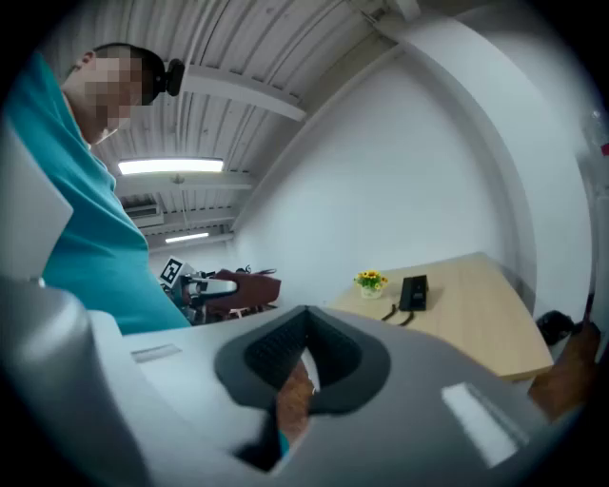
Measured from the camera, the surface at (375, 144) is 1036 mm away.
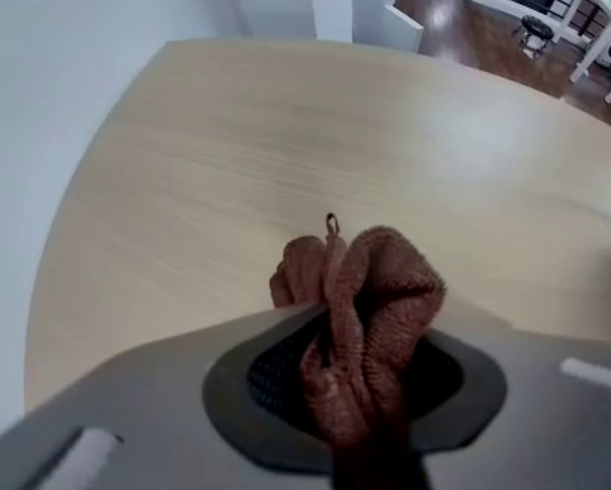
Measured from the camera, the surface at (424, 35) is 1035 mm away.
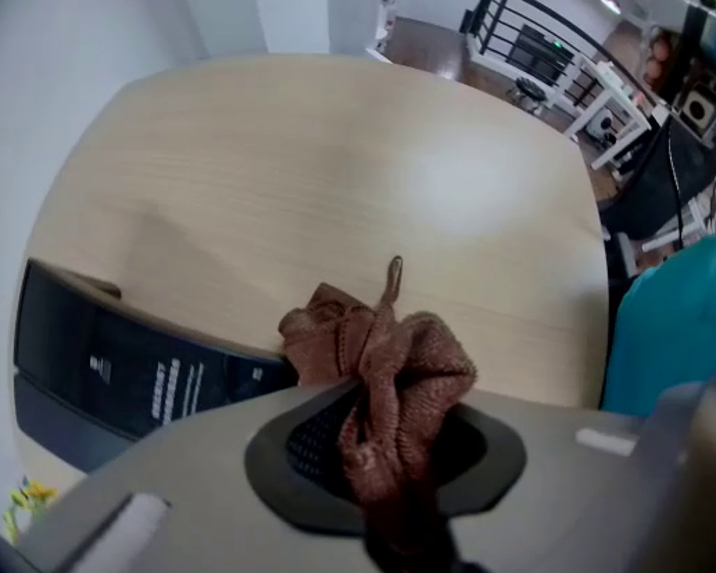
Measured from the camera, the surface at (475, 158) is 170 mm away.
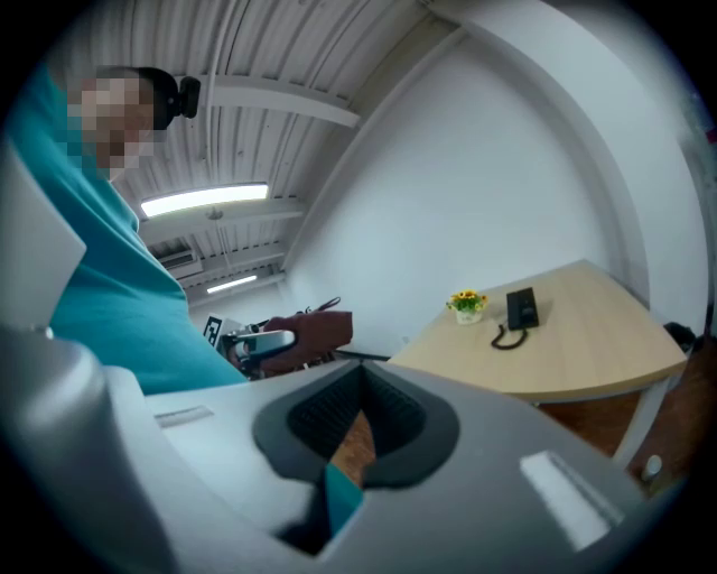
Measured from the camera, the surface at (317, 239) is 2679 mm away.
